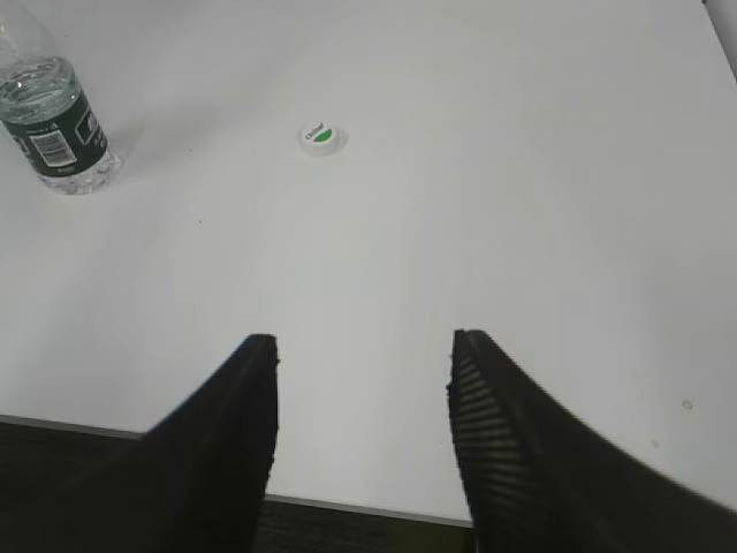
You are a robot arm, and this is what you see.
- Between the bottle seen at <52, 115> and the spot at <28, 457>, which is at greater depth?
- It would be the bottle seen at <52, 115>.
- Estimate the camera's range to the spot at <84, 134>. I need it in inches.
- Looks like 17 in.
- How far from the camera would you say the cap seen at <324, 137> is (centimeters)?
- 49 cm from the camera.
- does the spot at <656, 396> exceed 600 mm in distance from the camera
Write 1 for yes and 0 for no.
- 0
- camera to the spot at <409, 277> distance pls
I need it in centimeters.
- Approximately 41 cm.
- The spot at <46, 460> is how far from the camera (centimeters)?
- Approximately 33 cm.
